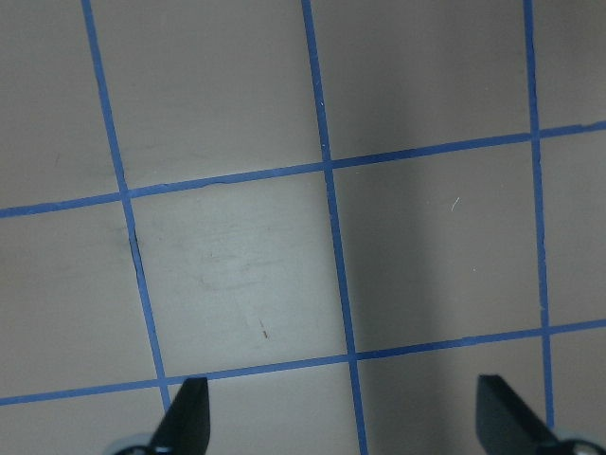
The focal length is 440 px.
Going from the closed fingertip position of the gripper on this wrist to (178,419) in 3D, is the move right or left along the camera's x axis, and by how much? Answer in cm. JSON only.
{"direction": "left", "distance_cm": 4.7}

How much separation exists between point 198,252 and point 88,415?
261mm

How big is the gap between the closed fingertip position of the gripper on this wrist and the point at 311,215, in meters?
0.366

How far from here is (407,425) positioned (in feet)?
1.837

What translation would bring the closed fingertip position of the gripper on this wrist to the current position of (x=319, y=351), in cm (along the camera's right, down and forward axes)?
(0.4, 9.7, 38.5)

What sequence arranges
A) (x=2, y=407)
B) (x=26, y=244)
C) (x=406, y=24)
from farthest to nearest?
(x=2, y=407) → (x=26, y=244) → (x=406, y=24)

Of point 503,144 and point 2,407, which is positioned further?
point 2,407

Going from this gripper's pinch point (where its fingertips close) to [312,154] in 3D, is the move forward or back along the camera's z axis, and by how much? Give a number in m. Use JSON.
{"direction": "forward", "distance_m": 0.347}

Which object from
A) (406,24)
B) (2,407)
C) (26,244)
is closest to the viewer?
(406,24)

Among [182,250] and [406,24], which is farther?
[182,250]

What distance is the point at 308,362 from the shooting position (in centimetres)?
54.8

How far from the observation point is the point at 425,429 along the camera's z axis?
0.561 meters

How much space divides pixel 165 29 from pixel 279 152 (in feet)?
0.605

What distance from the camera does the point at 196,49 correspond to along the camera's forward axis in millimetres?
490

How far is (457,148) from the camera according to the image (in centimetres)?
50.6

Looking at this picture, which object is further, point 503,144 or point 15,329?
point 15,329

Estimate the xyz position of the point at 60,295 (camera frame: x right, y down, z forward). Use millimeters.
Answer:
(-302, 84, 534)

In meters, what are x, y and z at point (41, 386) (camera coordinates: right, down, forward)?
(-0.337, 0.202, 0.553)

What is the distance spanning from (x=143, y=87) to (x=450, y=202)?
0.377 meters

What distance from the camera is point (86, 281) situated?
532 mm

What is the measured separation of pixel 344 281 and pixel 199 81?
286 mm

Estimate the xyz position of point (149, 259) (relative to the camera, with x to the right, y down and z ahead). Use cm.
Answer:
(-19.0, 3.9, 52.7)

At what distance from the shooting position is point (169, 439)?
0.111 metres

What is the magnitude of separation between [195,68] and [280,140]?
124mm

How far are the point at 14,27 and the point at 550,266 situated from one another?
679mm

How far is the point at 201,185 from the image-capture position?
1.685 ft

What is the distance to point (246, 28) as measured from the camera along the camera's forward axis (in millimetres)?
486
